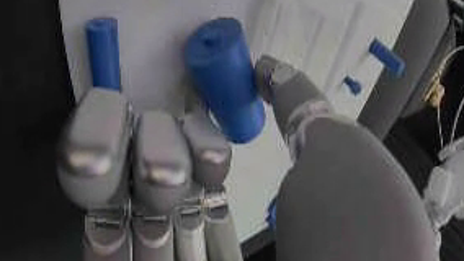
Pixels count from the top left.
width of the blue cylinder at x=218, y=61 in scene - 31 mm
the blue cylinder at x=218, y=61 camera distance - 105 mm
